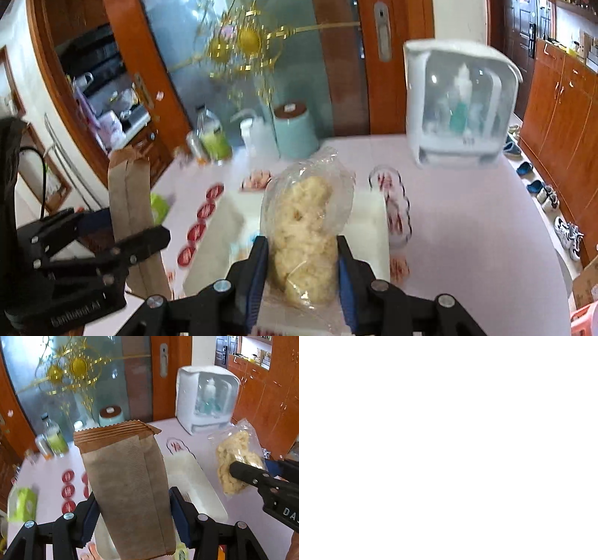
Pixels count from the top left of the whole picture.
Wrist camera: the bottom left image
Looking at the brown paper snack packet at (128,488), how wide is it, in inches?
2.0 inches
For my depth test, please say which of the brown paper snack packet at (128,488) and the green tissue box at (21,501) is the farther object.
the green tissue box
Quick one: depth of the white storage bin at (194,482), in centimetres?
40.6 centimetres
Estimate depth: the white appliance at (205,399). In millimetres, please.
481 millimetres
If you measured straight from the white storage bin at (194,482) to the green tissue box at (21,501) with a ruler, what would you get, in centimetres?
57.2 centimetres
